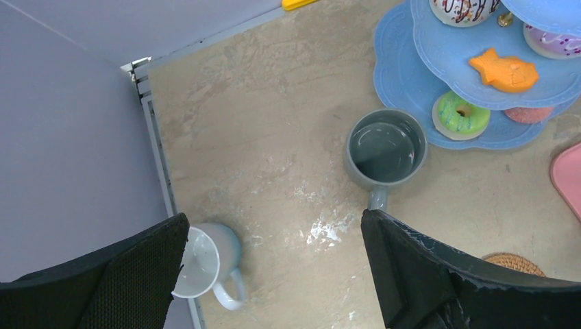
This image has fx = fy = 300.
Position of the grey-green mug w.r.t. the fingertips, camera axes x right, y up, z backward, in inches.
(5.4, 2.2, -10.4)
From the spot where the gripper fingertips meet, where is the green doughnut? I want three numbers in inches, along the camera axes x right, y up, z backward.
(8.7, 3.4, -8.6)
